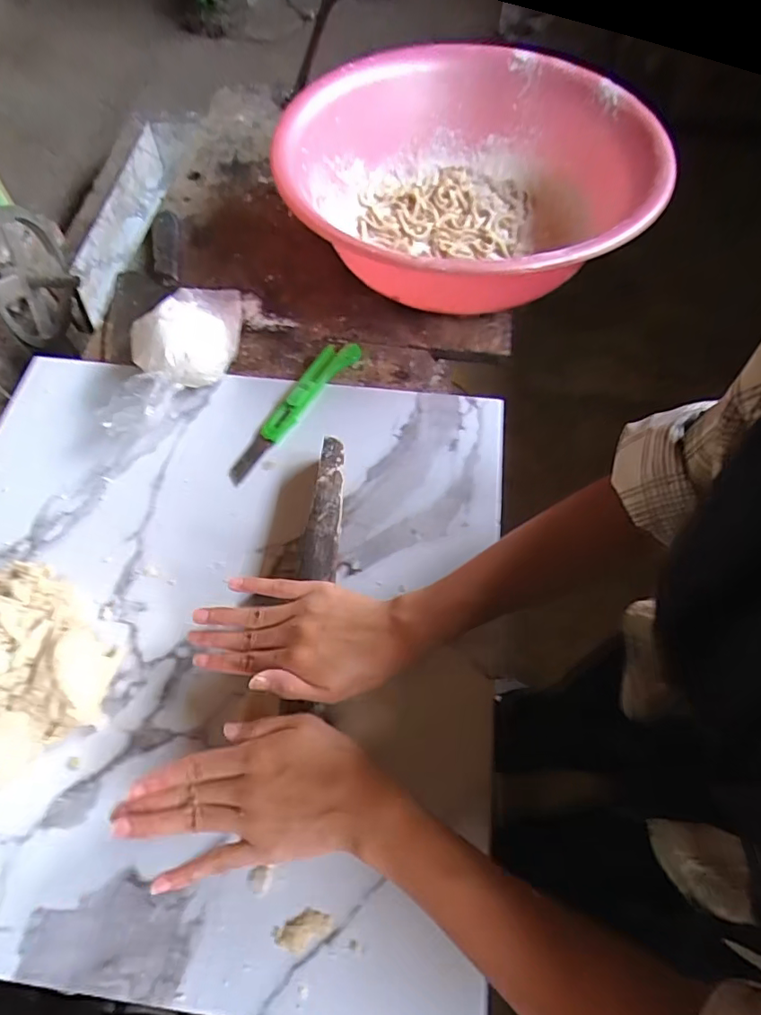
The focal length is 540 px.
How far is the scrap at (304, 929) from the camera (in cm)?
34.7
